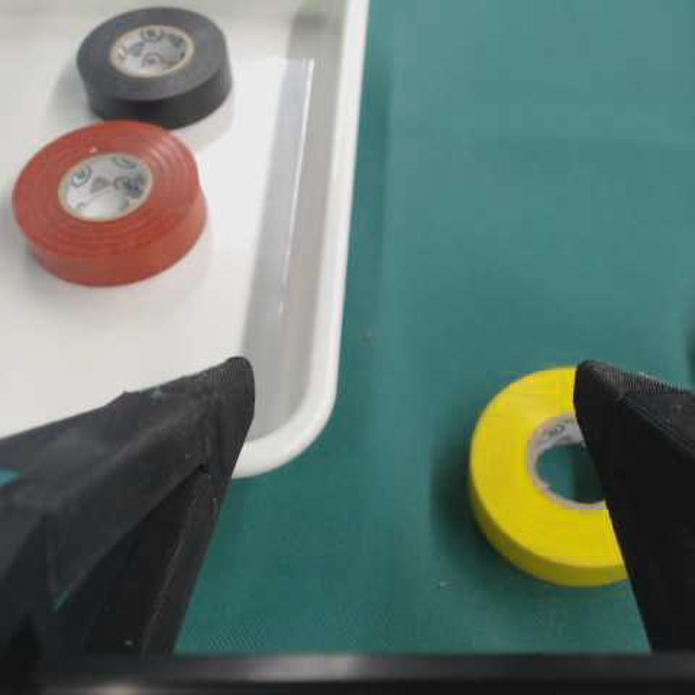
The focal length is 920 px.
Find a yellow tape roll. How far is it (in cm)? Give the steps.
Location: (559, 539)
Edge pixels: (509, 385), (560, 584)
Size in the image = sqrt((560 - 509)**2 + (584 - 385)**2) = 205 px
Physical size ~ 7.0 cm
Distance from the camera = focal length * physical size / size in the image = 920 * 7.0 / 205 = 31.4 cm
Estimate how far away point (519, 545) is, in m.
0.294
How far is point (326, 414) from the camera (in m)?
0.297
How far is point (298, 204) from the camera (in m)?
0.393
